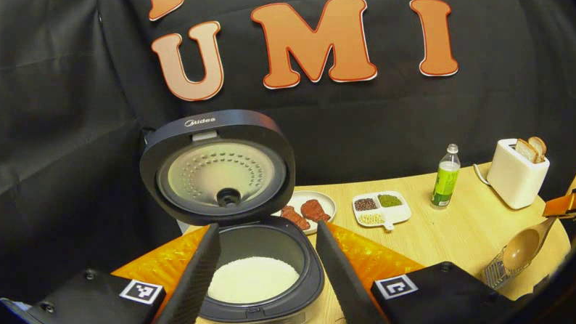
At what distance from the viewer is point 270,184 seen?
0.385 meters

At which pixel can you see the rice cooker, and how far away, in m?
(261, 306), 0.255 m

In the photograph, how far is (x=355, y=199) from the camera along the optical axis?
2.232 ft

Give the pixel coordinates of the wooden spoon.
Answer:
(521,246)

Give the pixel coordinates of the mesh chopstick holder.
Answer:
[495, 272]

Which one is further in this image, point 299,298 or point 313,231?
point 313,231

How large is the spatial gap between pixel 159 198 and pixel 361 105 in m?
0.615

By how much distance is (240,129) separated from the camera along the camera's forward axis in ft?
0.869

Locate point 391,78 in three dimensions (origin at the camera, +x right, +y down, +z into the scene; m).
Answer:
(0.324, -0.274, 0.612)

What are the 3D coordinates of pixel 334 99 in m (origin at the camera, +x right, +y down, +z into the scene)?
(0.146, -0.212, 0.679)

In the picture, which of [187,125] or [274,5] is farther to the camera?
[274,5]

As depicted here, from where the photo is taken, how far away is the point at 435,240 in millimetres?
449

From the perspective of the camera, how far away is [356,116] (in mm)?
693

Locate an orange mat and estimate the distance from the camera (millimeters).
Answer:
(376, 257), 103 millimeters

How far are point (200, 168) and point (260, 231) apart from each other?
0.186m

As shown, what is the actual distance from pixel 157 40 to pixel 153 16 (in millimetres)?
126

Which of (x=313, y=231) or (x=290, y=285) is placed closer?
(x=290, y=285)

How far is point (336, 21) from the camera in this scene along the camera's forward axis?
0.539 m

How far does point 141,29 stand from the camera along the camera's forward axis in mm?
664

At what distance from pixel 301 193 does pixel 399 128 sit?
400mm

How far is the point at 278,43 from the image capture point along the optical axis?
61.0 centimetres
